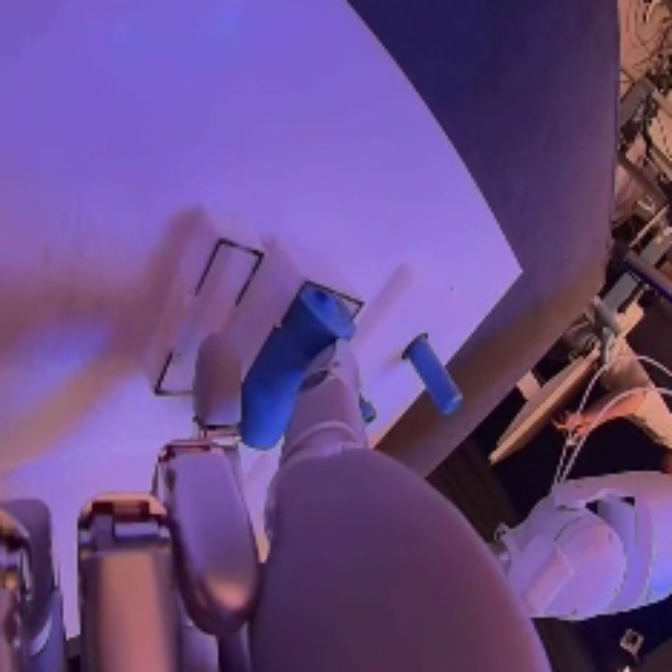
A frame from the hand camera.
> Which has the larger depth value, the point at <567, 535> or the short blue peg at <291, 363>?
The point at <567, 535>.
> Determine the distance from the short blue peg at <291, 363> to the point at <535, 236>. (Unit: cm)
24.8 cm.
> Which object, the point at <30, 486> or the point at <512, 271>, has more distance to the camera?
The point at <512, 271>.
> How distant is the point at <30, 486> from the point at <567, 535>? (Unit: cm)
40.8 cm.
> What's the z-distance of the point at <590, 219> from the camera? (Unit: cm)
35.6 cm.
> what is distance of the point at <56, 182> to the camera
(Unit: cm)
8.0 cm.
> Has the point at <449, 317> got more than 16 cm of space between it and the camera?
Yes.
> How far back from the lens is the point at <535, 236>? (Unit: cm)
29.7 cm.
